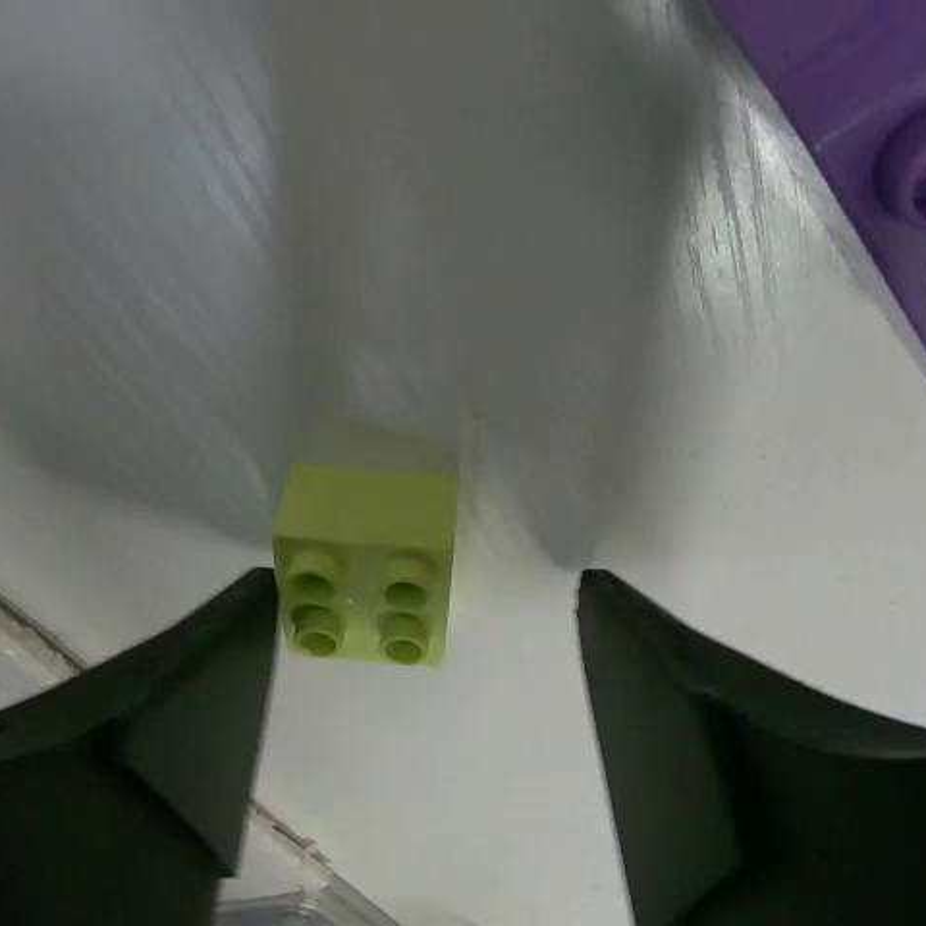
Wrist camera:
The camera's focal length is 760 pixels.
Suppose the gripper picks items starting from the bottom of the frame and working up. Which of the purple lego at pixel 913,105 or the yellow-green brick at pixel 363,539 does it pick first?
the yellow-green brick
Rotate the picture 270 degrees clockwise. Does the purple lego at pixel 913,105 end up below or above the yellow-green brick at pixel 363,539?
above
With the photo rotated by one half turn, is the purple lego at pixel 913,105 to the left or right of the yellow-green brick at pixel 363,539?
left
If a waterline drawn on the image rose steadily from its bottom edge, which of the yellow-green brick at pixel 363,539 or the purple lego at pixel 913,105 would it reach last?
the purple lego
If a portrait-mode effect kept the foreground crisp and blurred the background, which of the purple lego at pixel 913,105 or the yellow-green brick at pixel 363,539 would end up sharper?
the purple lego
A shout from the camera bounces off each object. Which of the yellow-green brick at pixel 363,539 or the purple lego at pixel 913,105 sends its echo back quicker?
the purple lego
